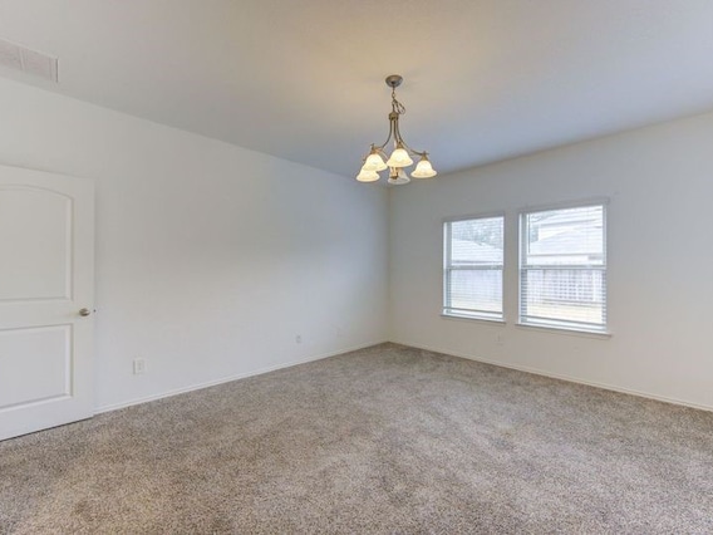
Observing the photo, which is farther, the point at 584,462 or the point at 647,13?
the point at 584,462

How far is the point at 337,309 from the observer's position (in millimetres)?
4972

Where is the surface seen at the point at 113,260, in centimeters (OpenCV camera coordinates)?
(-213, -6, 301)

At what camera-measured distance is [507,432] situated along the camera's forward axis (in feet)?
8.72

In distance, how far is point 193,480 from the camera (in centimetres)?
203

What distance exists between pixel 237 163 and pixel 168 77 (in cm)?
140

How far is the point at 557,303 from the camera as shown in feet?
13.1

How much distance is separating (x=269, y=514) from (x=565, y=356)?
3.48 m

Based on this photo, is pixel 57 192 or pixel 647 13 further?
pixel 57 192

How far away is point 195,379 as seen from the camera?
139 inches

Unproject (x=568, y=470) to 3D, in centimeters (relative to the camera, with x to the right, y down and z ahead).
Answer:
(131, 125, 218)

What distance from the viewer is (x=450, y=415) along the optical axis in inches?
117

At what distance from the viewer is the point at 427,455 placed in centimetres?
233

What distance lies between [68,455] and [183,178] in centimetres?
243

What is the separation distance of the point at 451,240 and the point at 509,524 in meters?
3.73

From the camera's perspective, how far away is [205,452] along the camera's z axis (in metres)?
2.33

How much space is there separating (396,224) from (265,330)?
8.89 ft

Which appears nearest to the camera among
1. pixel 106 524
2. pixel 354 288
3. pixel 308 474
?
pixel 106 524

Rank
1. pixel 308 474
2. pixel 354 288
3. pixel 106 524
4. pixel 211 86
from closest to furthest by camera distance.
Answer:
pixel 106 524 → pixel 308 474 → pixel 211 86 → pixel 354 288

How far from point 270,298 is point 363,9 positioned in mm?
3112

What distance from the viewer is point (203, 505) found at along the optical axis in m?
1.82

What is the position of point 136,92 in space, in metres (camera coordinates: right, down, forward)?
(-1.71, -1.36, 2.67)

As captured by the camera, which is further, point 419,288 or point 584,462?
point 419,288
